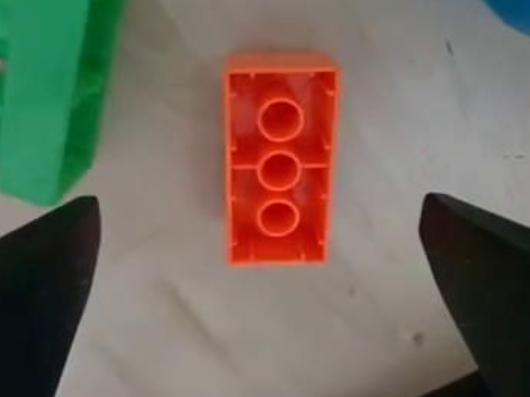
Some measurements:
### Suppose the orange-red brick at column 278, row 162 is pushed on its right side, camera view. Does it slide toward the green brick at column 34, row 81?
yes

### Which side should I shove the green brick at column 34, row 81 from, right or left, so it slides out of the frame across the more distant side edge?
left

